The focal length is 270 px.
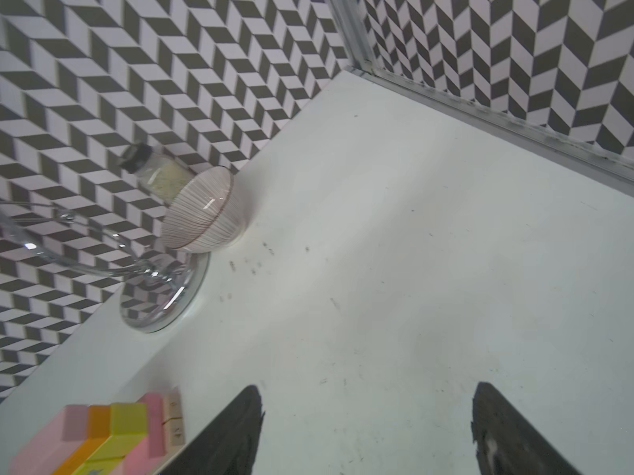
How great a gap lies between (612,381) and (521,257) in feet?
0.293

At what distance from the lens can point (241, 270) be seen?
366 mm

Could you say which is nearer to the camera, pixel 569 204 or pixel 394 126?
pixel 569 204

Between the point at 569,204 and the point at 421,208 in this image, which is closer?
the point at 569,204

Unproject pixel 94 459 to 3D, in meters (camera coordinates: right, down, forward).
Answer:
(-0.179, 0.171, 0.243)

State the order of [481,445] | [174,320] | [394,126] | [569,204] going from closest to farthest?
[481,445] < [569,204] < [394,126] < [174,320]

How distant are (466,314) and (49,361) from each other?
68.9cm

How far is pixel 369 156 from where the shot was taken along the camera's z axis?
0.333 meters

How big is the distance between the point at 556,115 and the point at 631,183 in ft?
0.303

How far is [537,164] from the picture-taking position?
0.692ft

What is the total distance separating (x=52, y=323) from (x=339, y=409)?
531 mm

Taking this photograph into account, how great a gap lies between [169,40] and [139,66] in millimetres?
50

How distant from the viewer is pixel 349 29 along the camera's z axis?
46.0 cm

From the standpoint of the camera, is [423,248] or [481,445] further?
[423,248]

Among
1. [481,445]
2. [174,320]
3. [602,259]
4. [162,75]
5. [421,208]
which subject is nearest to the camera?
[481,445]

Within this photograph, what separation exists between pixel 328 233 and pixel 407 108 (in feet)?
0.616

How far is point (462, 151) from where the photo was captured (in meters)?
0.261

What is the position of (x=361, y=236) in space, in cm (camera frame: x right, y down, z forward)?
(5.1, 0.0, 28.0)

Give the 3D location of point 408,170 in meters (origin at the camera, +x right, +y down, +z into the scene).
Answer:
(0.105, -0.069, 0.287)

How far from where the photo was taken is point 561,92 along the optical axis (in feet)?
0.719

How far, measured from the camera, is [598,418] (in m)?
0.121

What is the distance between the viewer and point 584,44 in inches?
7.31

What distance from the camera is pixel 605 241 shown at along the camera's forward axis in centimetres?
15.7
